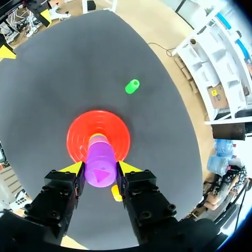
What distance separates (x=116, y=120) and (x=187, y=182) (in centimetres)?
41.1

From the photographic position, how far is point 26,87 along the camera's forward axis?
23.4 centimetres

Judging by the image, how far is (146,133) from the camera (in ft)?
1.089

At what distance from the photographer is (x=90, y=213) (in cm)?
28.2

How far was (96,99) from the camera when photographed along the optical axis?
296mm

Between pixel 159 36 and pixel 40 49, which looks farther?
pixel 159 36

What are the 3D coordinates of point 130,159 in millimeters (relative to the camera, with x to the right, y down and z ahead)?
(14, 99, 318)

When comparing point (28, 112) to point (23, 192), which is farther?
point (23, 192)

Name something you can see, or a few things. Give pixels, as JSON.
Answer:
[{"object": "purple cylinder", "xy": [99, 163]}]

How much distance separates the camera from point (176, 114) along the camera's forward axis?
364mm

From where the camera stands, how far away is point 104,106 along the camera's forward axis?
0.987ft

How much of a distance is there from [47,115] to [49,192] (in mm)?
276

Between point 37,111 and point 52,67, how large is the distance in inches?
5.96

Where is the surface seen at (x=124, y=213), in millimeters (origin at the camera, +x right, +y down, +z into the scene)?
(12, 313, 312)

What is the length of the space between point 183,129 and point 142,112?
0.179m

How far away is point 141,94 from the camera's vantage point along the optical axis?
33.1cm

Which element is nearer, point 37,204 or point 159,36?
point 37,204

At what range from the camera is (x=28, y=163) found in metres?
0.234
